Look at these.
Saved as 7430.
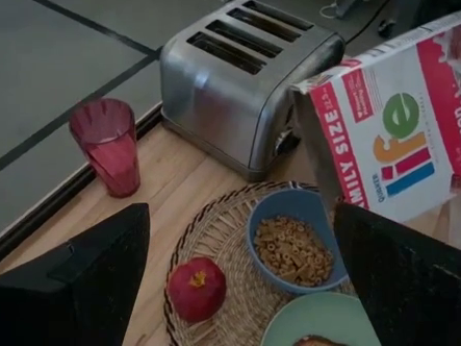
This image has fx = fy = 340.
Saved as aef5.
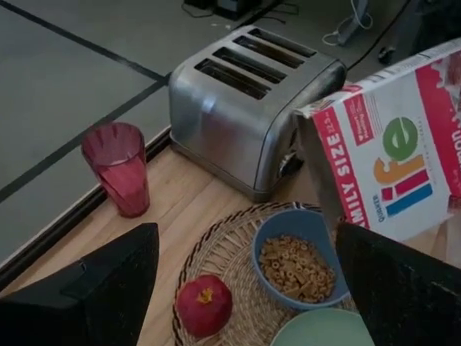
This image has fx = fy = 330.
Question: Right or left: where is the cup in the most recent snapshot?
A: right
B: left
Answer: B

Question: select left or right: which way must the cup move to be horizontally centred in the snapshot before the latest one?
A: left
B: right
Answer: B

